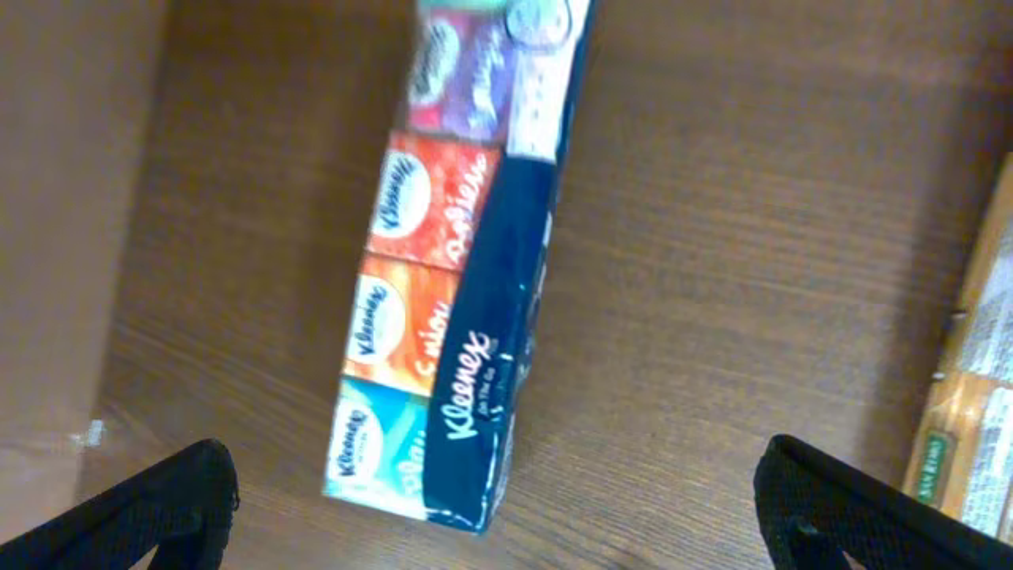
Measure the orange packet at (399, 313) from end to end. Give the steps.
Actual span ≈ 5.2 cm
Edges: (382, 383), (412, 263)
Span in the image = sqrt((412 - 382)^2 + (383 - 263)^2) = 124 px
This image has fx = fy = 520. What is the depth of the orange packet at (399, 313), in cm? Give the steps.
Depth = focal length * actual span / span in the image = 520 * 5.2 / 124 = 21.8 cm
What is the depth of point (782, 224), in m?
0.243
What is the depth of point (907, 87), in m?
0.234
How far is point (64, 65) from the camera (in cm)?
26.5
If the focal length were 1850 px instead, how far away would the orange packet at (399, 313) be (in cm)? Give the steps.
Depth = focal length * actual span / span in the image = 1850 * 5.2 / 124 = 77.6 cm
